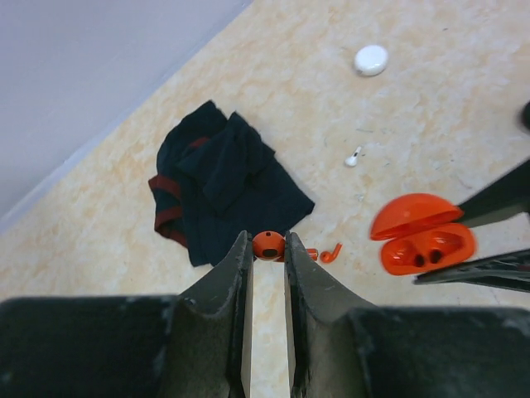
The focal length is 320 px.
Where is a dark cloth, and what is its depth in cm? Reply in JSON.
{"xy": [221, 184], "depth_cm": 40.5}
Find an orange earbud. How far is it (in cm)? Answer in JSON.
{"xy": [328, 257], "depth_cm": 40.1}
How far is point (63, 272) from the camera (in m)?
0.527
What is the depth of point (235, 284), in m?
0.088
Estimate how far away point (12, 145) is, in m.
0.544
